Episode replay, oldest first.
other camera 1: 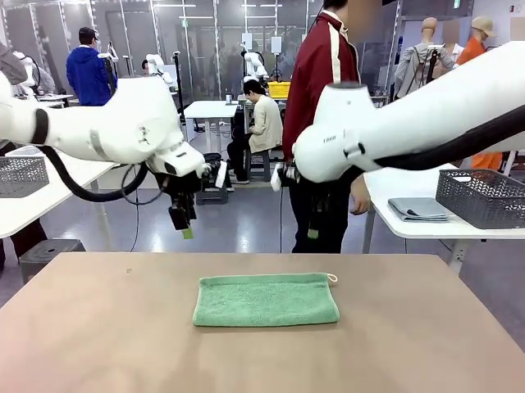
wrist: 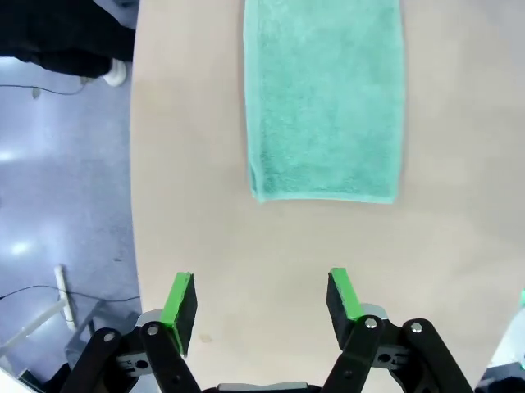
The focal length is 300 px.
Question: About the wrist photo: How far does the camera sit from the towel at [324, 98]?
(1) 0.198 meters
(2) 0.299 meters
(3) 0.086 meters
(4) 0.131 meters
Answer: (2)

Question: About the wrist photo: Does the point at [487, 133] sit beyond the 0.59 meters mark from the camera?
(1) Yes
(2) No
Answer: (2)

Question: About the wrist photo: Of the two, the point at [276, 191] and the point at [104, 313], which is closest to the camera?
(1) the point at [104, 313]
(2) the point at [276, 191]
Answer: (2)

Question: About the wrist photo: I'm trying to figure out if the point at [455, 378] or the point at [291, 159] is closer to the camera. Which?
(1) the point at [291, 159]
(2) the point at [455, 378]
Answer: (2)

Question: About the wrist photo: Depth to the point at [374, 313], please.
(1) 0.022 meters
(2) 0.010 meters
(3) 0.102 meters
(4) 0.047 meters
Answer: (3)

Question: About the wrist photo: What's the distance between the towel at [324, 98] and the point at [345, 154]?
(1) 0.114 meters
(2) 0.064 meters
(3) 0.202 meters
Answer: (2)

